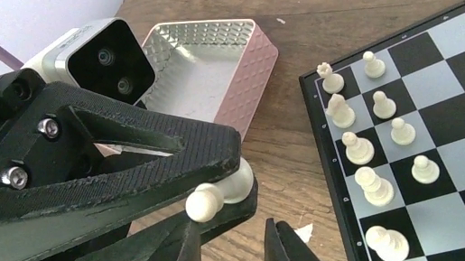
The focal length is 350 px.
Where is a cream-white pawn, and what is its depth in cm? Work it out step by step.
Location: (403, 134)
Edges: (391, 131), (414, 131)
Size in pixels = 414 - 391 = 23 px
Physical size ≈ 1.6 cm
Depth = focal length · physical size / size in pixels = 350 · 1.6 / 23 = 24.3 cm
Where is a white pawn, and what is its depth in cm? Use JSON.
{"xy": [424, 169], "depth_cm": 22.0}
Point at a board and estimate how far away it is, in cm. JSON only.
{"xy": [449, 79], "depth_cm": 25.1}
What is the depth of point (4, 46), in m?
0.597
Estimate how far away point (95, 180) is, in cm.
9.6
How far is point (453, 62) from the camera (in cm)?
25.4
